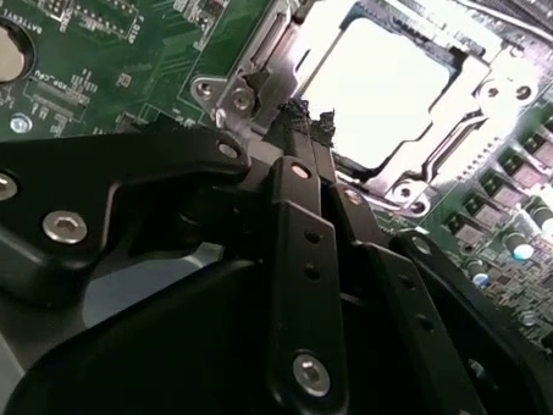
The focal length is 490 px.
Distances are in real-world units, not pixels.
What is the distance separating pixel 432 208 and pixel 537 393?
11.2cm

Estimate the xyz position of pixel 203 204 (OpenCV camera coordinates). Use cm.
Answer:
(-1.6, -0.1, 10.5)

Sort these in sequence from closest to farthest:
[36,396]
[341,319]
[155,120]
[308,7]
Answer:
[36,396]
[341,319]
[308,7]
[155,120]

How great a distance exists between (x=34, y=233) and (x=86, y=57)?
0.110 m

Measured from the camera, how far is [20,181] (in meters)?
0.074

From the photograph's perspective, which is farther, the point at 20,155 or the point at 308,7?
the point at 308,7

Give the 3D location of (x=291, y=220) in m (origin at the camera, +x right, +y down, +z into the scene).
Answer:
(0.003, 0.002, 0.094)

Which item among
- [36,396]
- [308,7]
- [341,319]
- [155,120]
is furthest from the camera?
[155,120]

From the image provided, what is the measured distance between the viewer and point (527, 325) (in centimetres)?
22.6

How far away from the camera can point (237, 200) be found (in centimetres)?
10.8

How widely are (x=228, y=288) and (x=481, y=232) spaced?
140 millimetres

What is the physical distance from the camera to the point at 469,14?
149mm

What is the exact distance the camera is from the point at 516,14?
149mm

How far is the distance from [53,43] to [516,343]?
157 millimetres

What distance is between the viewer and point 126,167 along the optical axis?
89 mm

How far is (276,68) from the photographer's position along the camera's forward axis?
0.154 metres

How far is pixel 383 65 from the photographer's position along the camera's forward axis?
15.2cm

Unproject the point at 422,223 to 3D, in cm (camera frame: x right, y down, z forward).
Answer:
(5.8, 0.6, 19.7)

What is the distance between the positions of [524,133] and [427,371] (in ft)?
0.430

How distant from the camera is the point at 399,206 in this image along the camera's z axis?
18.7 centimetres

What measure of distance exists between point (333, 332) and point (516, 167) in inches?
5.30

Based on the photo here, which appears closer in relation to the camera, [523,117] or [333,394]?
[333,394]
